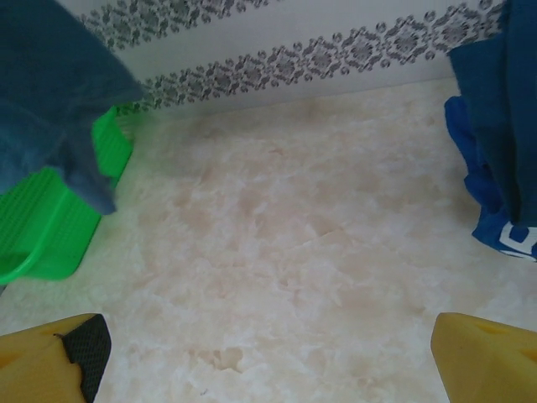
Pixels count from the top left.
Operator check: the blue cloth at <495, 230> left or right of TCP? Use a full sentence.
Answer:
The lateral correction needed for the blue cloth at <495, 230> is to the right.
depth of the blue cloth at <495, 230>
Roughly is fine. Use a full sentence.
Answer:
From the viewpoint of this photo, the blue cloth at <495, 230> is 28 cm away.
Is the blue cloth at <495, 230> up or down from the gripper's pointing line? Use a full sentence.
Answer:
For pointing at the blue cloth at <495, 230>, the required vertical shift in the gripper's own frame is down.
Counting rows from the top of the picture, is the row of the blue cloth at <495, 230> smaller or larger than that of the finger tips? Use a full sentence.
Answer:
The row number is smaller for the blue cloth at <495, 230>.
